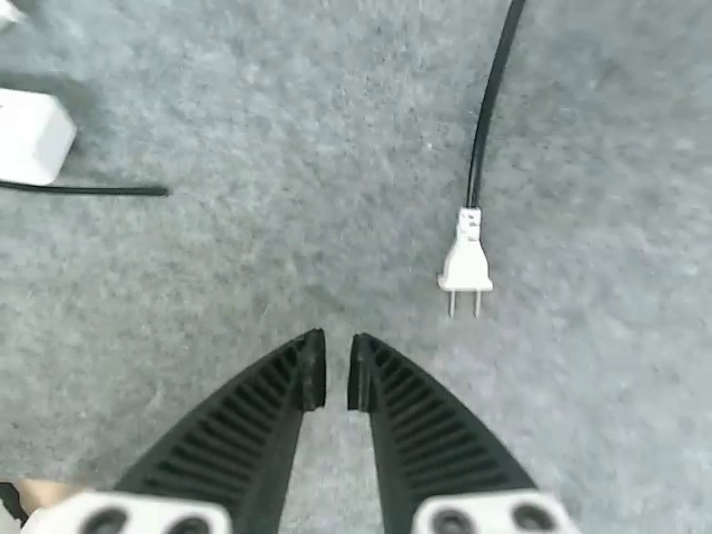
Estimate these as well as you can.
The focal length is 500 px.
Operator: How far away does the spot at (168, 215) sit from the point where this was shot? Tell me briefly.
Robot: About 0.225 m from the camera.
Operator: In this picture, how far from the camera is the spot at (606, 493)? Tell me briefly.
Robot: It's 0.306 m away.
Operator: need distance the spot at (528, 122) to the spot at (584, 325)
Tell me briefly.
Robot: 0.112 m or so.
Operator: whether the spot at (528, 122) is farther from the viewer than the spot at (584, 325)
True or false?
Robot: false
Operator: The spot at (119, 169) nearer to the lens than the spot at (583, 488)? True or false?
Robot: true
